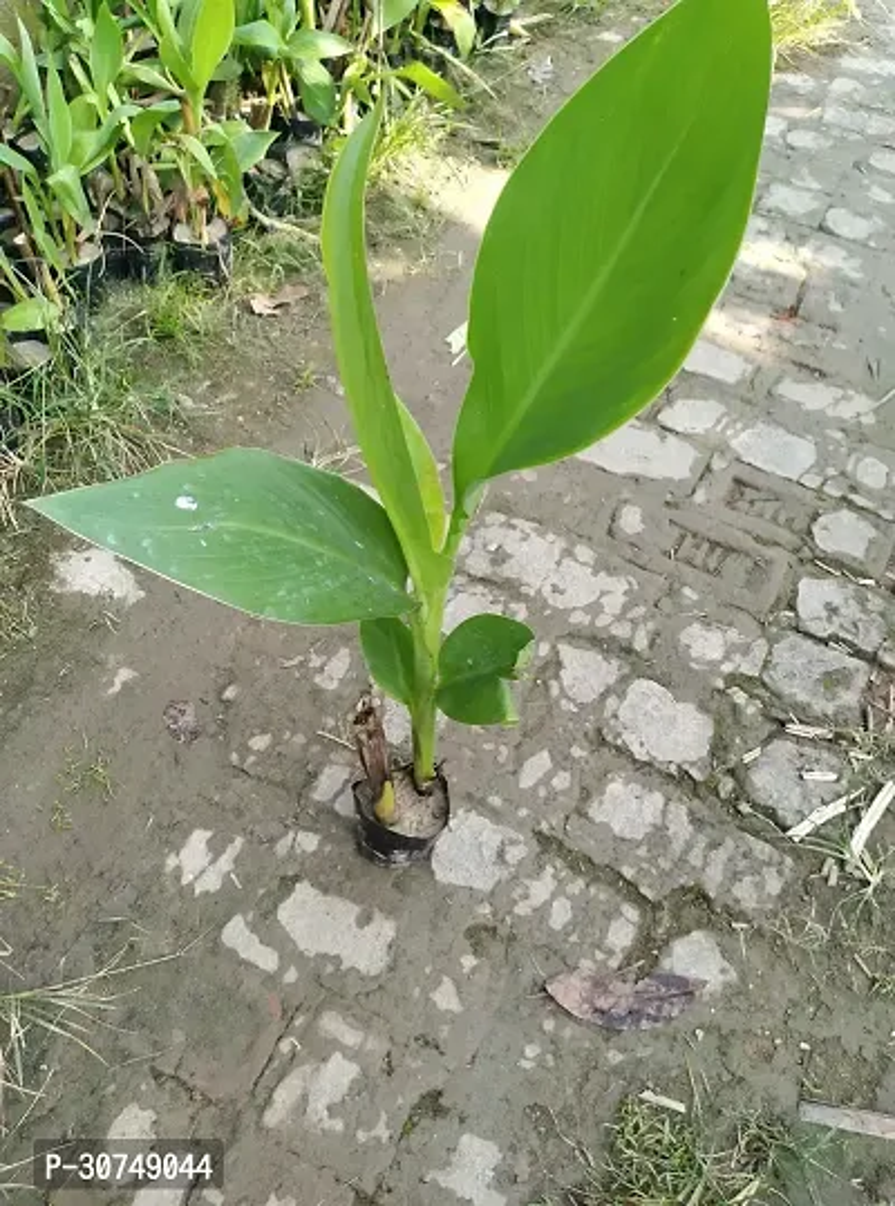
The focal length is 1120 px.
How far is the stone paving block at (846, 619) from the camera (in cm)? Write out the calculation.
Opposite edges: (795, 599), (886, 628)
True size ≈ 18.2 cm
Apparent size = √((886 − 795)² + (628 − 599)²) = 96 px
Depth = focal length × true size ÷ apparent size = 1120 × 18.2 ÷ 96 = 212.3 cm
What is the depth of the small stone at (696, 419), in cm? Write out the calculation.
Opposite edges: (658, 415), (724, 420)
True size ≈ 14.8 cm
Apparent size = √((724 − 658)² + (420 − 415)²) = 66 px
Depth = focal length × true size ÷ apparent size = 1120 × 14.8 ÷ 66 = 251.2 cm
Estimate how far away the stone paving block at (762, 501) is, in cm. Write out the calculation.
Opposite edges: (698, 482), (811, 528)
True size ≈ 25.3 cm
Apparent size = √((811 − 698)² + (528 − 482)²) = 122 px
Depth = focal length × true size ÷ apparent size = 1120 × 25.3 ÷ 122 = 232.3 cm
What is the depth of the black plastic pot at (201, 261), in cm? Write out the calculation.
Opposite edges: (170, 256), (232, 256)
True size ≈ 14.6 cm
Apparent size = 232 − 170 = 62 px
Depth = focal length × true size ÷ apparent size = 1120 × 14.6 ÷ 62 = 263.7 cm
